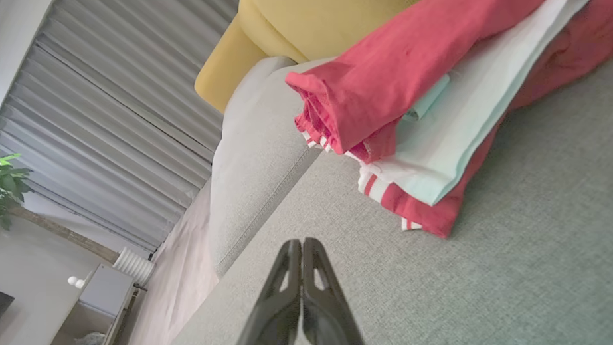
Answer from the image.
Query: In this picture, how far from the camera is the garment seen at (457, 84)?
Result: 18.5 centimetres, roughly.
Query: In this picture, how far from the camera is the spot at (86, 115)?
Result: 339.6 centimetres, roughly.
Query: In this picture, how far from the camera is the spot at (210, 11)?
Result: 338.1 centimetres, roughly.
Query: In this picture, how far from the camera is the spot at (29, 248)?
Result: 282.2 centimetres, roughly.
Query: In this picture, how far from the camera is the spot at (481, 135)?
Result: 16.8 centimetres, roughly.
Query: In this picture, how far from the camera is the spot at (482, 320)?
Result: 13.8 centimetres, roughly.
